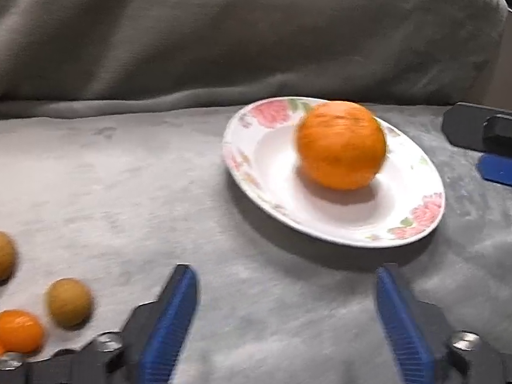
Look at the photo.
Would the orange at pixel (340, 139) make it through a 10 cm-wide passage? Answer in JSON. -> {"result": true}
distance the white floral plate at pixel (402, 204) and the orange at pixel (340, 139)
In centimetres, please. No need to be exact. Answer in JSON. -> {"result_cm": 8}
